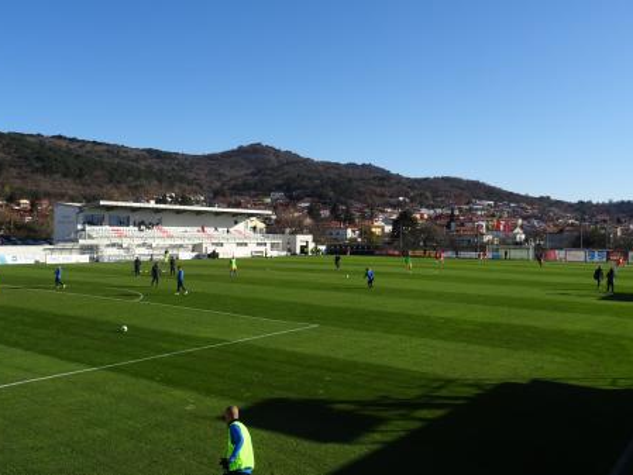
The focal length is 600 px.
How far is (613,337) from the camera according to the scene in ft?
71.1

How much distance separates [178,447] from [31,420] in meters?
3.43

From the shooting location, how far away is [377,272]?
5330cm

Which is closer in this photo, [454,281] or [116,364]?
[116,364]

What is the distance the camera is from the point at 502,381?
15174 millimetres

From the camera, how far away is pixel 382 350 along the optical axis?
1866cm

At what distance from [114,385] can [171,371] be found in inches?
68.7

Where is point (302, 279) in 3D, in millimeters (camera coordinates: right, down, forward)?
(-1067, 3161, 44713)

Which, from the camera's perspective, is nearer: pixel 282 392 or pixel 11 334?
pixel 282 392

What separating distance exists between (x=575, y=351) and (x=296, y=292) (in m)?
18.8

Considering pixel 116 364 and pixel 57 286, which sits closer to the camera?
pixel 116 364

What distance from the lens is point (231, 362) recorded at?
16.7 meters

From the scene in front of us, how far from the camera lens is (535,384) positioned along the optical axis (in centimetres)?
1491

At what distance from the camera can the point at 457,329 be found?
22833mm

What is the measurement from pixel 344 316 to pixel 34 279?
2700cm

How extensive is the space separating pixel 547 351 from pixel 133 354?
1268 centimetres

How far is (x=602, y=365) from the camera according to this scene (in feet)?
56.4

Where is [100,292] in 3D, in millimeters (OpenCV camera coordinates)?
(-12552, 3204, 34383)

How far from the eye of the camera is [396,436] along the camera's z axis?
436 inches

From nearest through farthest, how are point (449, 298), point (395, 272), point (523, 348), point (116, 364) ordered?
point (116, 364)
point (523, 348)
point (449, 298)
point (395, 272)

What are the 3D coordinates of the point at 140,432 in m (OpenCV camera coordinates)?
(-3.26, 3.60, 10.96)

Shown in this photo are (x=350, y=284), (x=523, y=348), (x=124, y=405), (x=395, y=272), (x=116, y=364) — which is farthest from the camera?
(x=395, y=272)

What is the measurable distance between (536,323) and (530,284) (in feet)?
63.0
